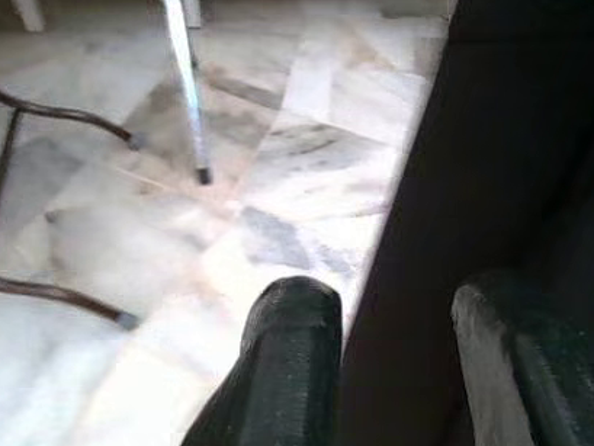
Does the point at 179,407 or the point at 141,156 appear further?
the point at 141,156

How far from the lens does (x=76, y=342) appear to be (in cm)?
90.9

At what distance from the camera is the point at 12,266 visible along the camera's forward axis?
997 mm

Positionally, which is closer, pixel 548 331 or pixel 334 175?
pixel 548 331

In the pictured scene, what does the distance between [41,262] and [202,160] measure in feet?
1.07

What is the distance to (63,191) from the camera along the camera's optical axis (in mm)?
1120

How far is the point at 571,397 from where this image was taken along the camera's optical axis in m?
0.06

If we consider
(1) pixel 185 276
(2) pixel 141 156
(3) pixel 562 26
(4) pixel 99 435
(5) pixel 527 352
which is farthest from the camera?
(2) pixel 141 156

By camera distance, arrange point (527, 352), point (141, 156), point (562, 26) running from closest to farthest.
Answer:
point (527, 352)
point (562, 26)
point (141, 156)

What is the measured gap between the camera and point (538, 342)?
67 mm

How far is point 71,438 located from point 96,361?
118mm

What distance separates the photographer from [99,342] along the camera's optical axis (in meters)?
0.91

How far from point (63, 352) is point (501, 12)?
906 millimetres

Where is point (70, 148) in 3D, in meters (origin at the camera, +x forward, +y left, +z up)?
(1.204, 0.435, 0.141)

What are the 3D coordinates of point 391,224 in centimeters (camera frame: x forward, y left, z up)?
(14.4, -2.4, 0.0)

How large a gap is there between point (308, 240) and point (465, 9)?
0.94 m

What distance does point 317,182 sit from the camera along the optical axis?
1146 mm

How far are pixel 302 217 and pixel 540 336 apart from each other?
1015 millimetres

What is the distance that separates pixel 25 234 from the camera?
3.431 feet

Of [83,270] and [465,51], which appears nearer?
[465,51]

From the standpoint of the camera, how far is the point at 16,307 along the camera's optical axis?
95.0 centimetres

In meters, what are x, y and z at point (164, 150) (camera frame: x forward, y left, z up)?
(1.206, 0.257, 0.141)

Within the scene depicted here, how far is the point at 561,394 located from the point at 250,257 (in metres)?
0.97
